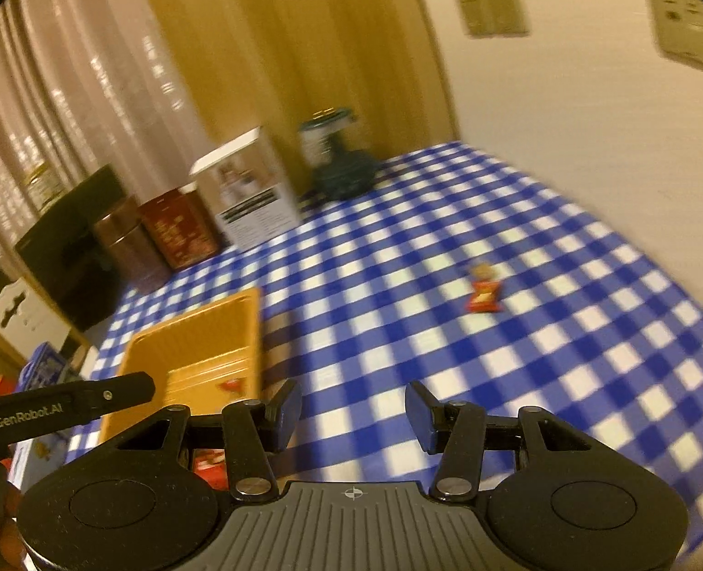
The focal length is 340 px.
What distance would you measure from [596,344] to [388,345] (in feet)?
0.69

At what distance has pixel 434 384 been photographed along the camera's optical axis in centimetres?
29.2

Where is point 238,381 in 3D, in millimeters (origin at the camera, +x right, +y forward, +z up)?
(-124, 349, -104)

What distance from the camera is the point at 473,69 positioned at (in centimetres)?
51.1

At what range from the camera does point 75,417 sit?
10.8 cm

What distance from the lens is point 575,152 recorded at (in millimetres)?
370

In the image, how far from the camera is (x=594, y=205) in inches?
14.75

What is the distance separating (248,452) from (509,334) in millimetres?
294

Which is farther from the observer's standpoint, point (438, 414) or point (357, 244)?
point (357, 244)

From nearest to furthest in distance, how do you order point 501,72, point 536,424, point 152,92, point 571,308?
point 536,424, point 571,308, point 501,72, point 152,92

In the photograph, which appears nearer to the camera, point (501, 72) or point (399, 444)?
point (399, 444)

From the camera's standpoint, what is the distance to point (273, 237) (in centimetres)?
61.5

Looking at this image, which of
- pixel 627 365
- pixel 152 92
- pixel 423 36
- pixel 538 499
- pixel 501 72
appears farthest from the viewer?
pixel 152 92

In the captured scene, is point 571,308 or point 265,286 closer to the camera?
point 571,308

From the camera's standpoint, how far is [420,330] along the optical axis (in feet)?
1.14

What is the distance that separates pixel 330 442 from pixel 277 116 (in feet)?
1.96

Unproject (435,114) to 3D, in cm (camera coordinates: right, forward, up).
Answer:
(18.4, 67.5, 38.0)

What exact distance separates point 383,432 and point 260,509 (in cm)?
24.5

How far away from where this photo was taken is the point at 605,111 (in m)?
0.28

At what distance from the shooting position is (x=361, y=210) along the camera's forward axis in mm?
583

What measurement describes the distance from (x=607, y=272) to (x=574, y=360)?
13.4 centimetres

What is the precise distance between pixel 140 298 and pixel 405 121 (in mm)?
682

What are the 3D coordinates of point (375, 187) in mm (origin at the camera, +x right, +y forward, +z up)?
(46, 636, 188)
